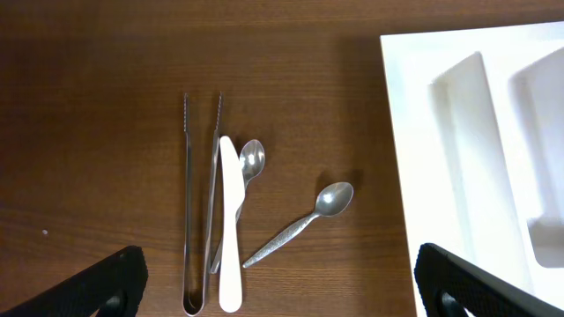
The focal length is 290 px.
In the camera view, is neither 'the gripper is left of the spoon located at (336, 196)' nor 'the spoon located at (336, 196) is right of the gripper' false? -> yes
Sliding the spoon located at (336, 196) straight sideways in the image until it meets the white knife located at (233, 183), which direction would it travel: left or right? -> left
